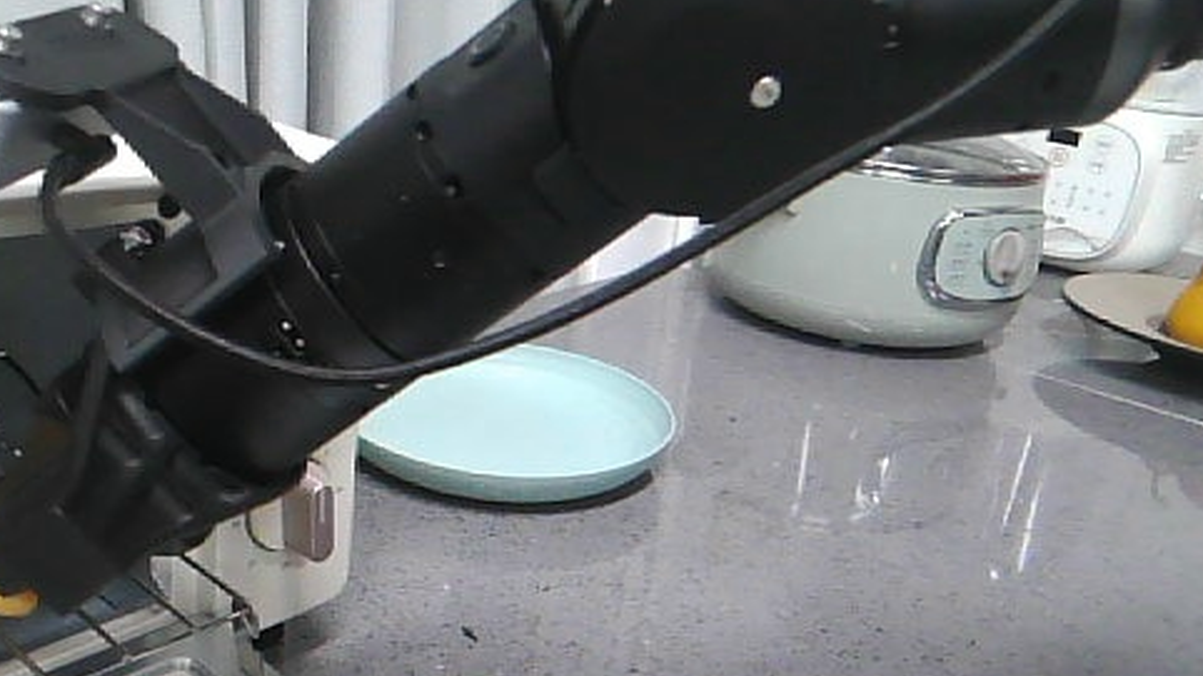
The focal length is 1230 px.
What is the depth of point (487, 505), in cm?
62.2
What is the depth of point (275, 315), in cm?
27.1
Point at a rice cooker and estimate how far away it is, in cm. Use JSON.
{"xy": [887, 238], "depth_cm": 83.2}
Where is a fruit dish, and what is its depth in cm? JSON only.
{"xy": [1131, 300], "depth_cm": 97.0}
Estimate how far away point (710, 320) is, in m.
0.911
